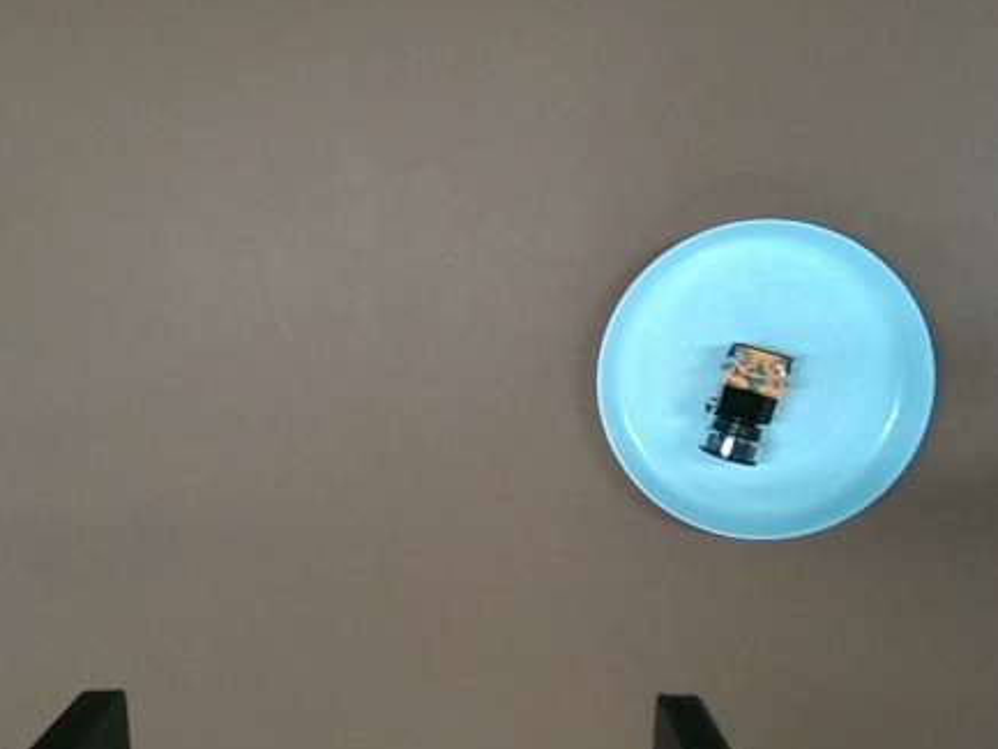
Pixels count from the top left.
Does a 270 mm opening suffice to grasp the blue plate across its width? -> Yes
